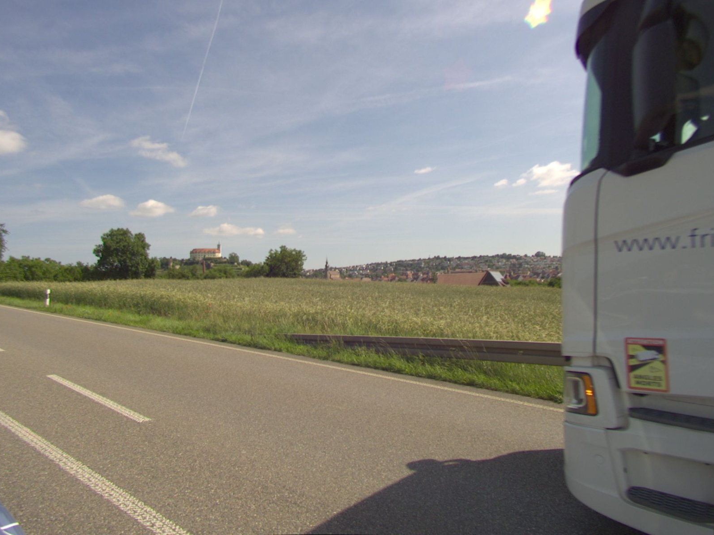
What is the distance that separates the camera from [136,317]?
17.7m

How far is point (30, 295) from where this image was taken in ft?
95.7

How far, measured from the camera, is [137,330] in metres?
13.0

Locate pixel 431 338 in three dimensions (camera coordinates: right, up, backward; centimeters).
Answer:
(187, -174, -1135)

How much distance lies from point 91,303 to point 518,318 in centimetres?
2060

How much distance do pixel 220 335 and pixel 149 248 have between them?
6825cm

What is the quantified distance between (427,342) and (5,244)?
85.6 m

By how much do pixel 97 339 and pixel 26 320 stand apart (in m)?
7.83

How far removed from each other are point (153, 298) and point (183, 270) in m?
62.3

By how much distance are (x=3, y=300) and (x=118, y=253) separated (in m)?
37.3

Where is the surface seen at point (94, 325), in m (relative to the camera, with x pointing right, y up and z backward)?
(-8.74, -1.89, -14.31)

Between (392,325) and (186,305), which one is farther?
(186,305)

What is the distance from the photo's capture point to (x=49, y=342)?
10.0 meters

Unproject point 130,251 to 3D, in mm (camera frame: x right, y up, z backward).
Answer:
(-34801, 2390, -66051)

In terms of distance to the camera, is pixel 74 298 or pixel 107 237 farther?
pixel 107 237

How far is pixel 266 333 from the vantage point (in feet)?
33.4

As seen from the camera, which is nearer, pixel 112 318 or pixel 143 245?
pixel 112 318

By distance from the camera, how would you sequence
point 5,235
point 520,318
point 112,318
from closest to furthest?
point 520,318, point 112,318, point 5,235

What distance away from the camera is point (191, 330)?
39.2 ft

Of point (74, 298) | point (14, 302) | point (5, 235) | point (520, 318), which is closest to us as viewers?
point (520, 318)

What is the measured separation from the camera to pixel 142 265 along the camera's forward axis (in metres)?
67.7

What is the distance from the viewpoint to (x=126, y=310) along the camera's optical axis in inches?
788

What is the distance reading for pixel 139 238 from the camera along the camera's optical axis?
69.8 meters
